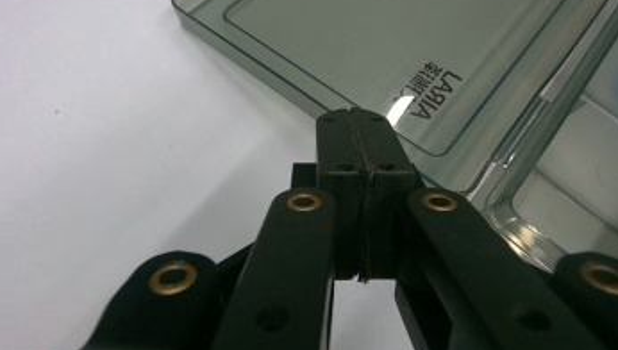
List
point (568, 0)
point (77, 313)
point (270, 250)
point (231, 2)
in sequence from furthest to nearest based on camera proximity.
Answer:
point (568, 0)
point (231, 2)
point (77, 313)
point (270, 250)

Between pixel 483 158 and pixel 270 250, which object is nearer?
pixel 270 250

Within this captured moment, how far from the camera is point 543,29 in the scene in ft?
0.592

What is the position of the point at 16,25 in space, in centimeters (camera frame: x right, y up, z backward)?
(-11.6, 5.9, -15.5)

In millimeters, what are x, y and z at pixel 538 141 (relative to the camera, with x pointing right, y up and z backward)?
(67, 10, -110)

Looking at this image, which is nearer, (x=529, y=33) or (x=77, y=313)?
(x=77, y=313)

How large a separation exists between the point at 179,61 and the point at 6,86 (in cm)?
6.3

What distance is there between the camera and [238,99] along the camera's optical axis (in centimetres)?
15.3

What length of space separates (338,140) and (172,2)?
4.41 inches

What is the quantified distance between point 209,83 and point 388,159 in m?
0.093

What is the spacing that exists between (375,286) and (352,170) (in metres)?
0.065

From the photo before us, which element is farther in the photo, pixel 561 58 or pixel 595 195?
pixel 561 58

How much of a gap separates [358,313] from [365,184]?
0.064m

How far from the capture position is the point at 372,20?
0.172m

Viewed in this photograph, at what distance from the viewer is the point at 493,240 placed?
2.61 inches

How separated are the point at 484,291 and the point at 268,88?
121 millimetres

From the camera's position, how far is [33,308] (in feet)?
0.401

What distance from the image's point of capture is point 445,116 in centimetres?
15.8

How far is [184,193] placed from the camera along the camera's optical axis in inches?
5.46

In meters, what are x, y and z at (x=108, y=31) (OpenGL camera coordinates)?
(-0.082, 0.059, -0.158)

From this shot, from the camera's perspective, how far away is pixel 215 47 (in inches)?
6.28

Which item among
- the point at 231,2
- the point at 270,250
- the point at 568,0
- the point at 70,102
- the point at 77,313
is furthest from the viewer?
the point at 568,0

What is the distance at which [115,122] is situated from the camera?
145mm
